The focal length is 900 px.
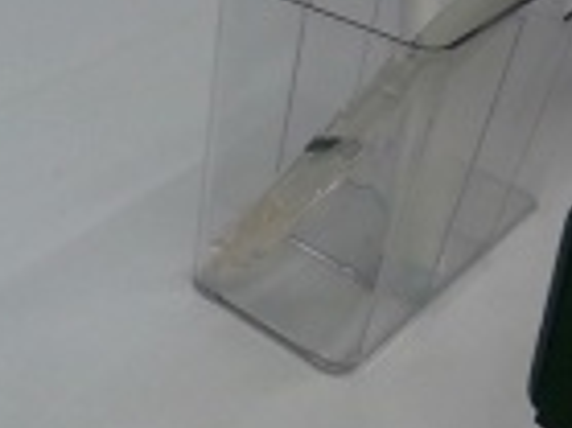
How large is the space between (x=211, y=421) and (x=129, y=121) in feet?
0.521

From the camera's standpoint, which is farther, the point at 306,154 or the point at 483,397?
the point at 483,397

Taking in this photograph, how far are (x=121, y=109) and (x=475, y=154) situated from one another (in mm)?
164

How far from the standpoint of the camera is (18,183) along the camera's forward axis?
0.319 metres

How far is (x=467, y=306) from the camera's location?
29.9cm

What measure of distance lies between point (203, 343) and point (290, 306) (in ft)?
0.092

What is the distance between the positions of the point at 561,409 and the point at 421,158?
0.129m

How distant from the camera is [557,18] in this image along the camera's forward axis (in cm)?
25.7

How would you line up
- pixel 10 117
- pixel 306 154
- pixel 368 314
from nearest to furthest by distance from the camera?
pixel 306 154 < pixel 368 314 < pixel 10 117

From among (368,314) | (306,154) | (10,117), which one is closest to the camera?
(306,154)

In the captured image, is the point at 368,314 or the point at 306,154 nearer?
the point at 306,154

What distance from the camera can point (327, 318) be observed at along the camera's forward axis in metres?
0.259

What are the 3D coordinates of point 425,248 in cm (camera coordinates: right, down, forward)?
(3.8, 1.0, 26.8)

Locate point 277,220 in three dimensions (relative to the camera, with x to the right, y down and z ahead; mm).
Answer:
(-3, 2, 250)

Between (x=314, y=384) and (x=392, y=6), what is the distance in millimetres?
106

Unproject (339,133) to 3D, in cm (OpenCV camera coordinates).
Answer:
(1.1, -1.9, 22.3)

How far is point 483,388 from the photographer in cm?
27.0

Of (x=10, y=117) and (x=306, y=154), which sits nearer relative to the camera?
(x=306, y=154)

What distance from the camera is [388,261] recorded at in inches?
9.65

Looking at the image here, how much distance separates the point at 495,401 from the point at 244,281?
0.254 ft

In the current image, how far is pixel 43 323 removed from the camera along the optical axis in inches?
10.35

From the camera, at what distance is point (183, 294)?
0.284 metres

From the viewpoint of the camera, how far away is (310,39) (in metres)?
0.218
